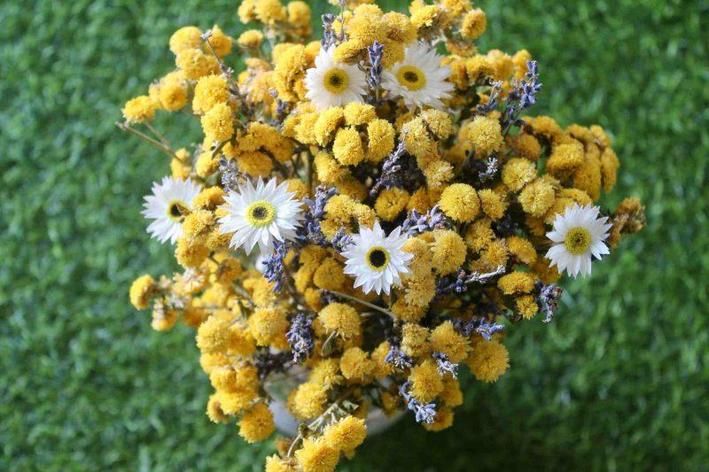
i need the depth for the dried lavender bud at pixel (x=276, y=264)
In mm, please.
494
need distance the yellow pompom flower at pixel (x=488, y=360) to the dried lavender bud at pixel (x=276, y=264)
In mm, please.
115
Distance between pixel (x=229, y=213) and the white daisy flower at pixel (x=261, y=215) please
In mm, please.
16
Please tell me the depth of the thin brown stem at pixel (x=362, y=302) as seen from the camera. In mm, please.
520
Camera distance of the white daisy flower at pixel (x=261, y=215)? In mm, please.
496
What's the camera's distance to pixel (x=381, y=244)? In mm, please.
488
